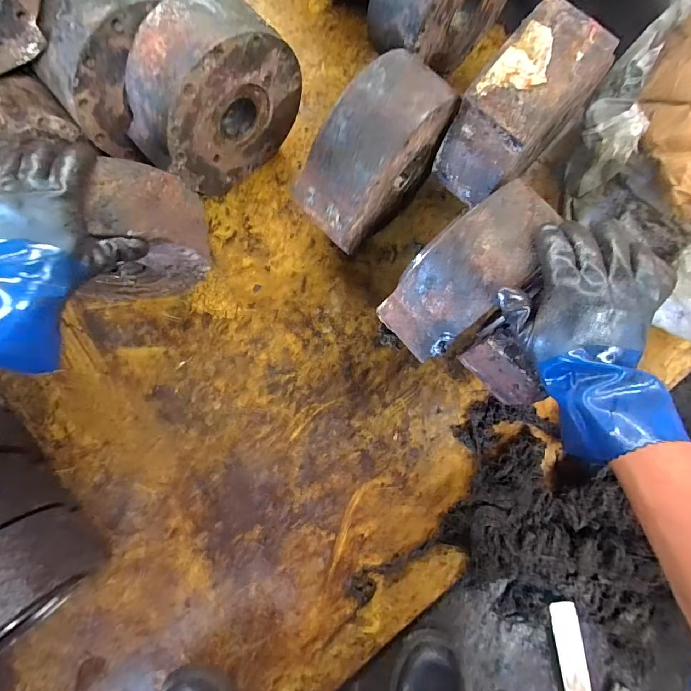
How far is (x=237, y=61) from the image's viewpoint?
0.460 m

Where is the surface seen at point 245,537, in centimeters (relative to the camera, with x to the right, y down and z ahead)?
(-15.0, 28.9, 57.9)

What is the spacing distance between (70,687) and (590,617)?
0.748m

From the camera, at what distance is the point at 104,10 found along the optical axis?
424mm

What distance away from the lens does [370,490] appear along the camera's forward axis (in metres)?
0.583

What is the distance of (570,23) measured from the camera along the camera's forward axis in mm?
394

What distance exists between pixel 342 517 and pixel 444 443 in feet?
0.619

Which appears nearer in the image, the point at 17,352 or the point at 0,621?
the point at 17,352

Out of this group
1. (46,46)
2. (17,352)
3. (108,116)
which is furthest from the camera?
(108,116)

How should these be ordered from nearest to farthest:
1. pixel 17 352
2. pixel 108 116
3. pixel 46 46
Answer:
pixel 17 352
pixel 46 46
pixel 108 116

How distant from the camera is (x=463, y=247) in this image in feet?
1.314

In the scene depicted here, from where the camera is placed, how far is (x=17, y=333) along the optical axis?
0.334 m

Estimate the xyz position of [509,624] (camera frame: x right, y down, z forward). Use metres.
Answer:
(0.235, 0.399, 0.552)

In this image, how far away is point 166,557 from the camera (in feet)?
1.891

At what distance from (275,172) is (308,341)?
0.290 meters

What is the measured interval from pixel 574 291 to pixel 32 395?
30.20 inches

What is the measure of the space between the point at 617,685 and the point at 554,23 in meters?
0.828

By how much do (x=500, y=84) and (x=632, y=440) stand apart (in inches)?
14.52

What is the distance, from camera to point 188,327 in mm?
629

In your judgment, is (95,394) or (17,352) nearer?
(17,352)

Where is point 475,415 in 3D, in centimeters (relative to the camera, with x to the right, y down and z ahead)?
(19.4, 10.4, 57.8)

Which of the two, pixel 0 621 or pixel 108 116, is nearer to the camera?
pixel 0 621

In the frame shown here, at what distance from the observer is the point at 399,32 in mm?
509
